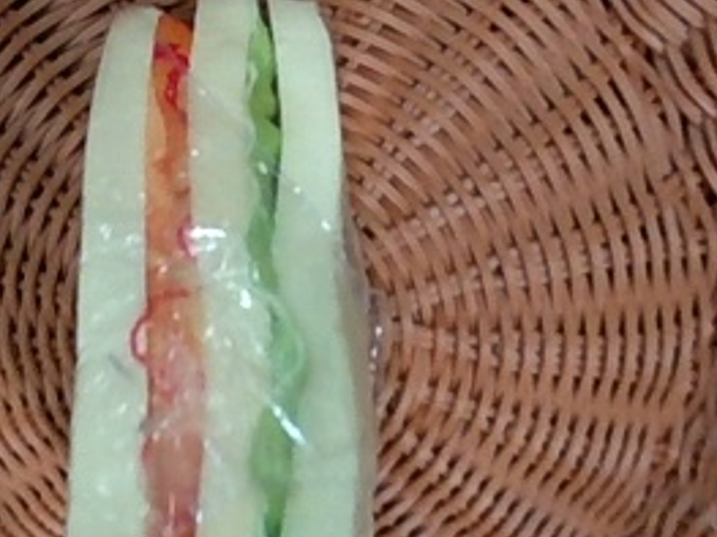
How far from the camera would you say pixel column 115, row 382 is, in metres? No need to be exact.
0.18 m
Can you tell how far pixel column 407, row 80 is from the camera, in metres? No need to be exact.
0.24 m
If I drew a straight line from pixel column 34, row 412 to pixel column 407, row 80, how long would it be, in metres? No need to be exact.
0.12 m
